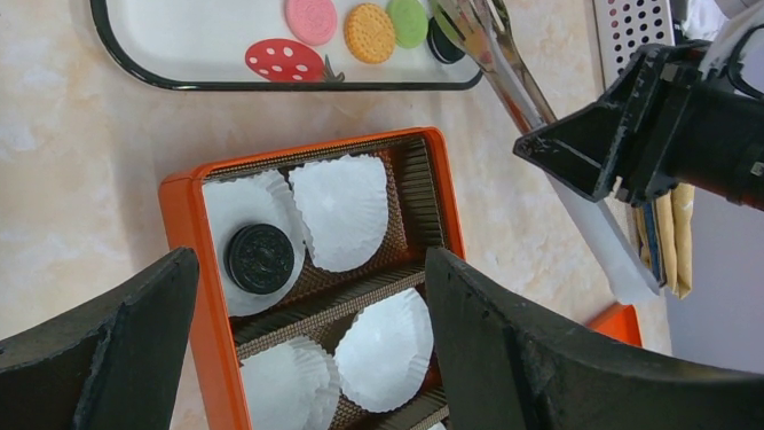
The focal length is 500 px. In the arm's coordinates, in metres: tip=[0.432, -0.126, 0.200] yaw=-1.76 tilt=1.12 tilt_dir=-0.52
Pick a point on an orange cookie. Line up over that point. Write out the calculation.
Orange cookie: pixel (370, 31)
Spot straight below the gripper: (144, 263)
Gap right in the picture ~ 0.163 m
Gap up in the picture ~ 0.184 m
Picture right, in the arm's axes = (cos(yaw), sin(yaw)) = (cos(-1.76), sin(-1.76)) = (-0.188, -0.982)
Picture up, in the arm's axes = (-sin(yaw), cos(yaw)) = (0.982, -0.188)
Move = gap right * picture right + gap up * picture up = 0.163 * (-0.188, -0.982) + 0.184 * (0.982, -0.188) = (0.150, -0.195) m
Target = tip + move = (0.432, -0.126) + (0.150, -0.195) = (0.582, -0.321) m
Length of the move = sqrt(0.150**2 + (-0.195)**2) = 0.246 m
Lined up before moving (within 0.02 m)? 0.246 >= 0.02, so no
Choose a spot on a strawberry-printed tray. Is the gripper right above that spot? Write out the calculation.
Strawberry-printed tray: pixel (188, 20)
Spot straight below the gripper: (144, 263)
Gap right in the picture ~ 0.018 m
Gap up in the picture ~ 0.156 m
Picture right, in the arm's axes = (cos(yaw), sin(yaw)) = (cos(-1.76), sin(-1.76)) = (-0.188, -0.982)
Picture up, in the arm's axes = (-sin(yaw), cos(yaw)) = (0.982, -0.188)
Move = gap right * picture right + gap up * picture up = 0.018 * (-0.188, -0.982) + 0.156 * (0.982, -0.188) = (0.150, -0.047) m
Target = tip + move = (0.432, -0.126) + (0.150, -0.047) = (0.582, -0.173) m
Length of the move = sqrt(0.150**2 + (-0.047)**2) = 0.157 m
Lined up (within 0.02 m)? 0.157 >= 0.02, so no
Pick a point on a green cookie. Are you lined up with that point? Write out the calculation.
Green cookie: pixel (403, 10)
Spot straight below the gripper: (144, 263)
Gap right in the picture ~ 0.204 m
Gap up in the picture ~ 0.215 m
Picture right, in the arm's axes = (cos(yaw), sin(yaw)) = (cos(-1.76), sin(-1.76)) = (-0.188, -0.982)
Picture up, in the arm's axes = (-sin(yaw), cos(yaw)) = (0.982, -0.188)
Move = gap right * picture right + gap up * picture up = 0.204 * (-0.188, -0.982) + 0.215 * (0.982, -0.188) = (0.173, -0.241) m
Target = tip + move = (0.432, -0.126) + (0.173, -0.241) = (0.605, -0.367) m
Length of the move = sqrt(0.173**2 + (-0.241)**2) = 0.297 m
Lined up (within 0.02 m)? 0.297 >= 0.02, so no
